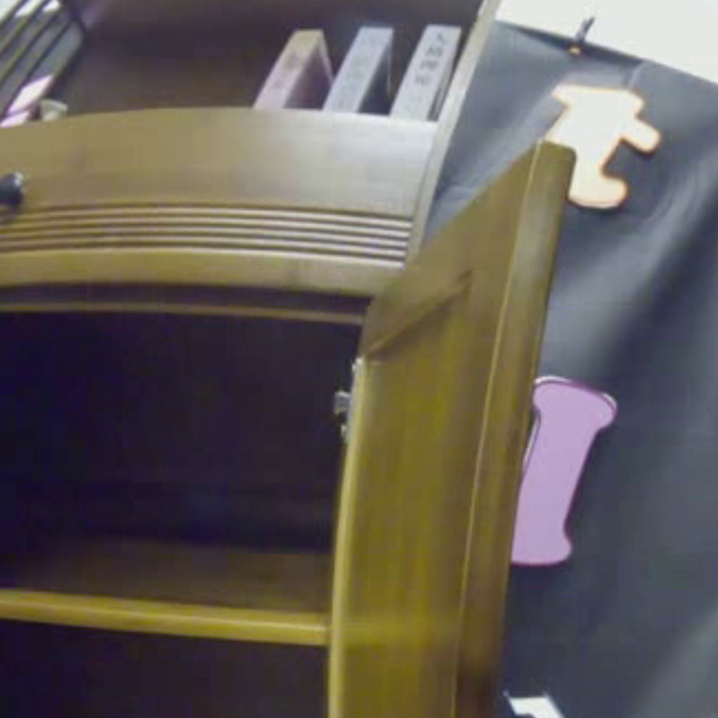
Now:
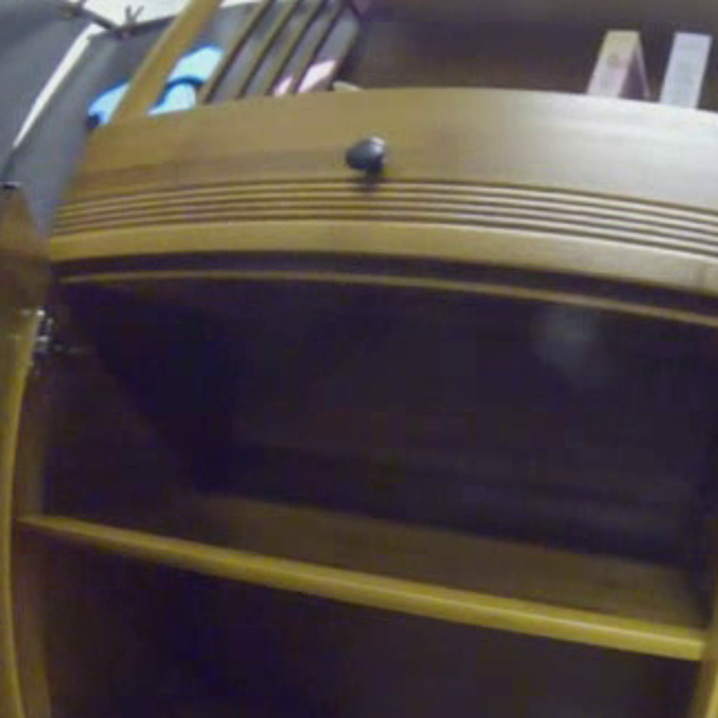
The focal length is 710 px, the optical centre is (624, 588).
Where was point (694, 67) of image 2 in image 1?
[370, 61]
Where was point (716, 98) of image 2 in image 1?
[385, 91]
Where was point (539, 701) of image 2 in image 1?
[244, 701]
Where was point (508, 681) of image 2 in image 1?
[212, 684]
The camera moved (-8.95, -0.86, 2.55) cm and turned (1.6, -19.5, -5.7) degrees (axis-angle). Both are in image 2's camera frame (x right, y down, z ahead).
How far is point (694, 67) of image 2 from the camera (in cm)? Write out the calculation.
Same point in image 1: (370, 61)
Lens distortion: too large to triangulate
Depth by eye ≈ 56.5 cm
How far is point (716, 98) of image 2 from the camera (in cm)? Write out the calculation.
Same point in image 1: (385, 91)
Lens distortion: too large to triangulate
Depth by eye ≈ 59.0 cm
